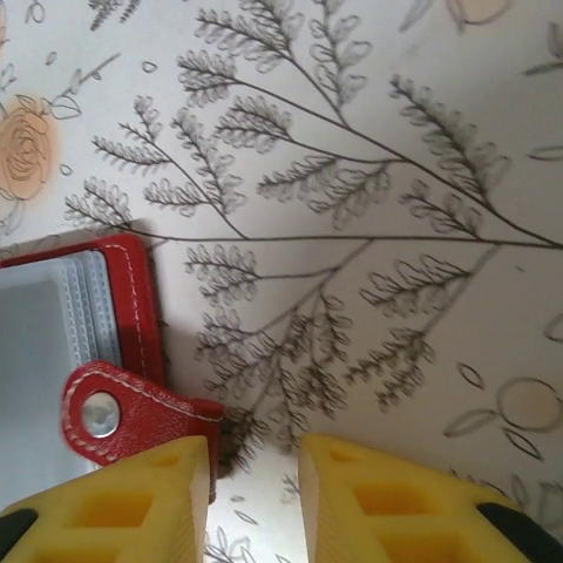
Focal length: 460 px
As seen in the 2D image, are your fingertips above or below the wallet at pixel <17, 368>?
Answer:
Below
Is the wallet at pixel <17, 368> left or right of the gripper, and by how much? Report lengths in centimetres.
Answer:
Left by 6.4 centimeters
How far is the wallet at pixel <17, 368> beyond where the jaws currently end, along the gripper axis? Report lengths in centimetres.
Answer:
About 3.4 centimeters
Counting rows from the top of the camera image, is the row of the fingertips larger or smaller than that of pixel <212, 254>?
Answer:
Larger
